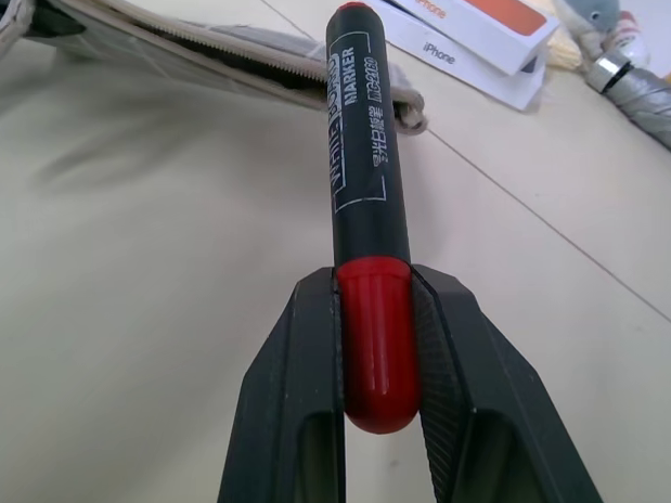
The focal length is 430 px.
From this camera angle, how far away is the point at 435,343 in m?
0.07

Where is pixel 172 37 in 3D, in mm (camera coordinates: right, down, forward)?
(-63, -83, 163)

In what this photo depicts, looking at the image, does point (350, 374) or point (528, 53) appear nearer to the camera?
point (350, 374)

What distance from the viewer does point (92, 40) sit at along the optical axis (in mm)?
186

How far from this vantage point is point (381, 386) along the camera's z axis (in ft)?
0.25

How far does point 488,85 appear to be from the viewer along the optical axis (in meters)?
0.37

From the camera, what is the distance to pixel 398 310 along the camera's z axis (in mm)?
84

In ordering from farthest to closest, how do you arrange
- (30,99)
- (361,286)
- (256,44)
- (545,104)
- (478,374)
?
1. (545,104)
2. (30,99)
3. (256,44)
4. (361,286)
5. (478,374)

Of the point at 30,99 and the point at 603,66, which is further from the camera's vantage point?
the point at 603,66

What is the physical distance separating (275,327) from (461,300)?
0.110ft

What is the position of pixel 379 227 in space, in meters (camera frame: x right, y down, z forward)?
(0.010, -0.005, 0.095)

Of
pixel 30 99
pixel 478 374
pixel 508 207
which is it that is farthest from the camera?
pixel 508 207

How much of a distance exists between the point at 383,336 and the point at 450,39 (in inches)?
13.87

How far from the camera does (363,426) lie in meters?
0.08

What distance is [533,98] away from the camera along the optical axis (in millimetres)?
404

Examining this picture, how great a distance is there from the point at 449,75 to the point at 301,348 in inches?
14.76

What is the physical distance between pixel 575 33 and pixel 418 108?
432 mm

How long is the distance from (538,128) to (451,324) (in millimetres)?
364

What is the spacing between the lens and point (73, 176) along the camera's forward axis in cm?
20.5

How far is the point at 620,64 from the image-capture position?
434 millimetres

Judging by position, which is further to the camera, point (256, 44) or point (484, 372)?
point (256, 44)

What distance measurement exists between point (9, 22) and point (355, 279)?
17.4cm

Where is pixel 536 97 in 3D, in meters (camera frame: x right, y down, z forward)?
(0.192, -0.148, 0.406)
